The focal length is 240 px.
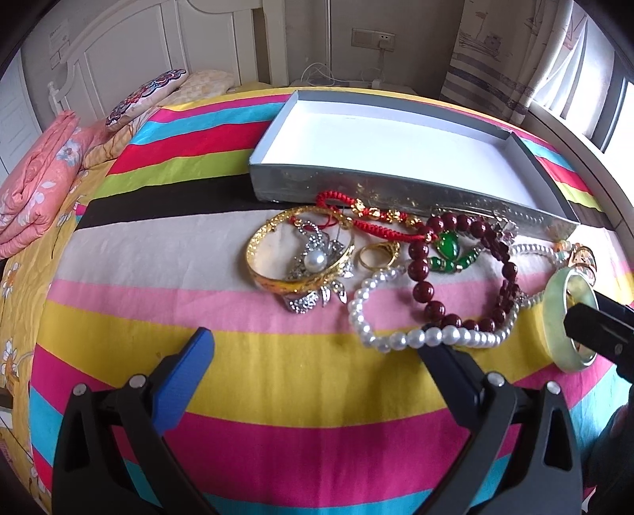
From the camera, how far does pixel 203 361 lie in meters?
0.10

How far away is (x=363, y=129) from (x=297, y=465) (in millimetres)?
275

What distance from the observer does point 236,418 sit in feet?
0.30

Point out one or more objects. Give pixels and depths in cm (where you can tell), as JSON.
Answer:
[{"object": "pearl strand", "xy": [396, 339]}, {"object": "silver brooch", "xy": [315, 262], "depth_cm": 12.2}, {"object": "striped bed", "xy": [277, 380], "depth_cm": 10.2}]

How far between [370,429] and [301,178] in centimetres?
14.2

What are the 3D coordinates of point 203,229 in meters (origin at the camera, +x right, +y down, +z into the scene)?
(-0.077, -0.021, 0.154)

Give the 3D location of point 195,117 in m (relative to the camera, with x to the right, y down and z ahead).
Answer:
(-0.177, -0.212, 0.281)

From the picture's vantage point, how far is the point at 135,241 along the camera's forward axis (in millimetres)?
151

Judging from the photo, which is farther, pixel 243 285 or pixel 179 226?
pixel 179 226

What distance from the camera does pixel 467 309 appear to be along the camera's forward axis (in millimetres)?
119

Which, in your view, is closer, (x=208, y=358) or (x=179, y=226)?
(x=208, y=358)

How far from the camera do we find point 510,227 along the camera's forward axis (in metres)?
0.13

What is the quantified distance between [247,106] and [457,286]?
0.33 metres

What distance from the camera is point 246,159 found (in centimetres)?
20.1

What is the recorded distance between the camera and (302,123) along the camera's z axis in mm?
230

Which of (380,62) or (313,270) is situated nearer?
(313,270)

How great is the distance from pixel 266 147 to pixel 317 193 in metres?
0.06

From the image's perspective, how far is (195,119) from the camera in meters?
0.28
